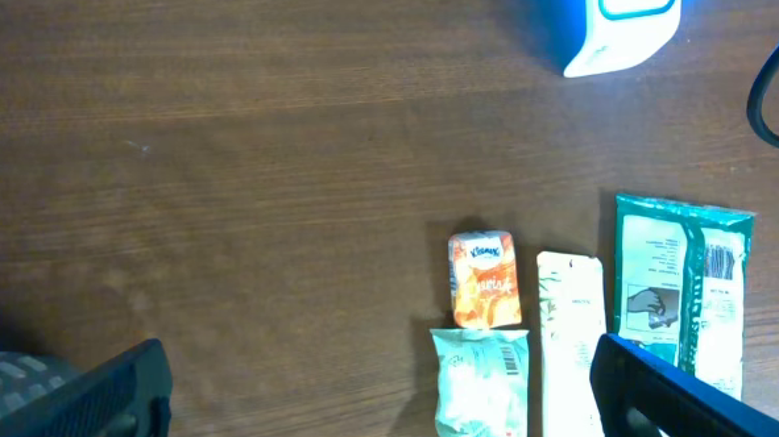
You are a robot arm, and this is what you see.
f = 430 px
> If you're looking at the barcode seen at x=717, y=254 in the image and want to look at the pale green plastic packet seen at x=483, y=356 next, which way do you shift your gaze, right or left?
left
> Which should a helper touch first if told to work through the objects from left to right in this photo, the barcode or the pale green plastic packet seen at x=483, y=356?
the pale green plastic packet
